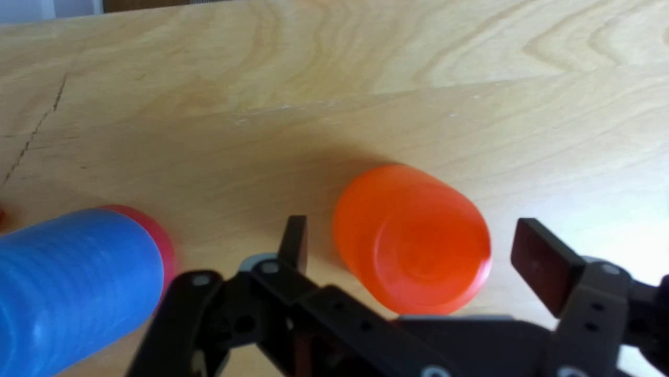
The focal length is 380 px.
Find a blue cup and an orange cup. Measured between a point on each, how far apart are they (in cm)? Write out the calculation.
Blue cup: pixel (78, 285), depth ≈ 16.0 cm
Orange cup: pixel (412, 245), depth ≈ 15.3 cm
Gap in the image plane ≈ 13.9 cm
Depth gap = 16.0 − 15.3 = 0.7 cm
Straight-line distance = √(gap in the image plane² + depth gap²) = √(13.9² + 0.7²) = 13.9 cm
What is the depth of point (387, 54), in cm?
23.3
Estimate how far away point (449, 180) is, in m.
0.238
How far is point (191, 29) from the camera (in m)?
0.230
